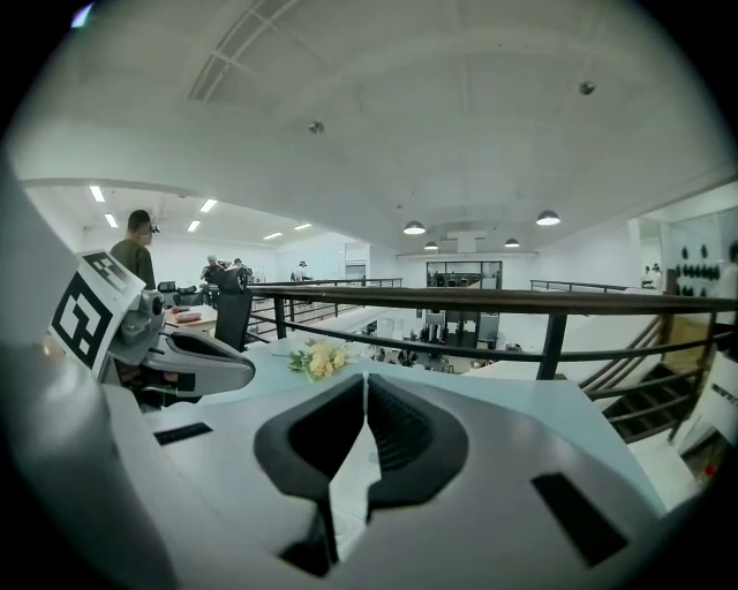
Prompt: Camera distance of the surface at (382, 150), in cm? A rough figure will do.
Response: 267

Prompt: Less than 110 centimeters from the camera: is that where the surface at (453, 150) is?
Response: No.

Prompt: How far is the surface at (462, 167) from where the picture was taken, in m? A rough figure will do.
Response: 2.90

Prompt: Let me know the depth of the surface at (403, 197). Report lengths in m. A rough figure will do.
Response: 4.21

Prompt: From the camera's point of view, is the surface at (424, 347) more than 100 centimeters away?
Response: No.

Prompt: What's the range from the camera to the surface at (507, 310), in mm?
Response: 483

